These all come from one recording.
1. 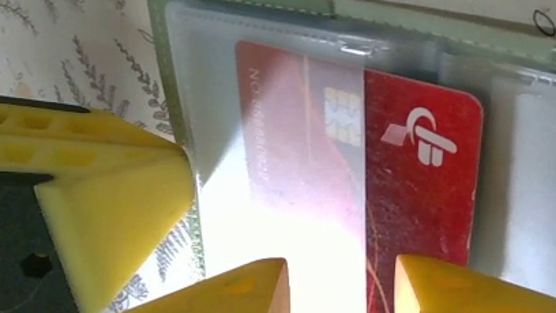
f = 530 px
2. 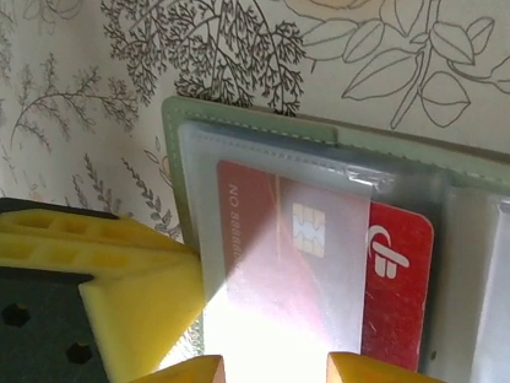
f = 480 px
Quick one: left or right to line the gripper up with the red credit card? right
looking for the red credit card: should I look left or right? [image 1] right
